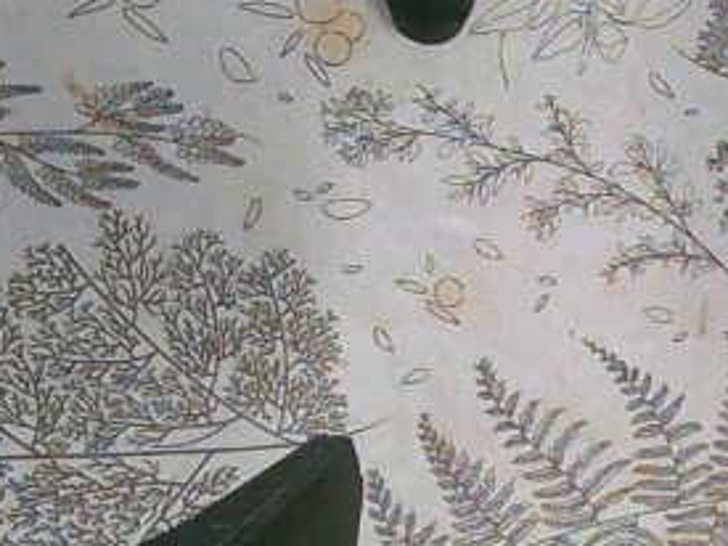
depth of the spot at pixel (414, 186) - 27.2 centimeters
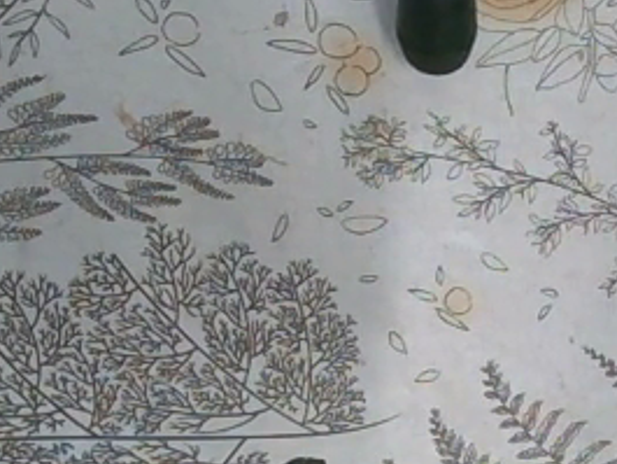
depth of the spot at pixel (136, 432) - 25.8 centimeters
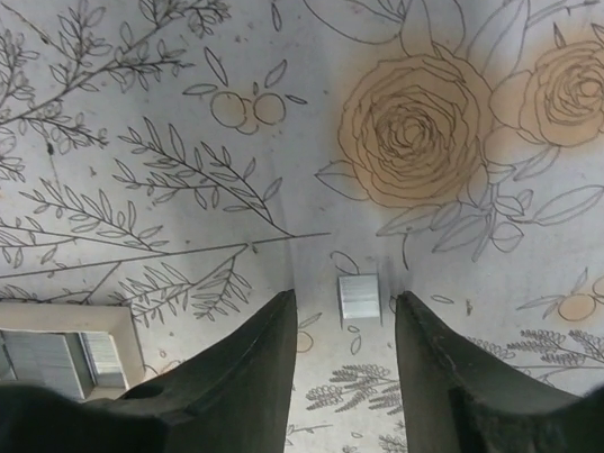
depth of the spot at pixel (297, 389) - 17.0 centimeters
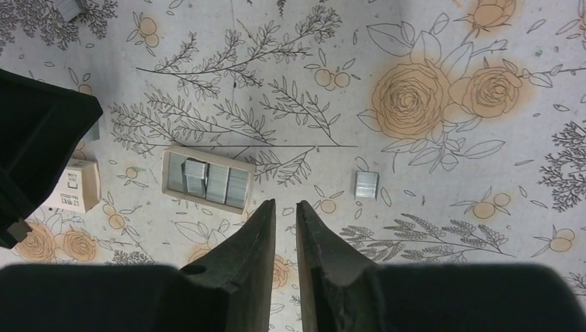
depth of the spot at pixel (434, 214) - 20.0 centimeters
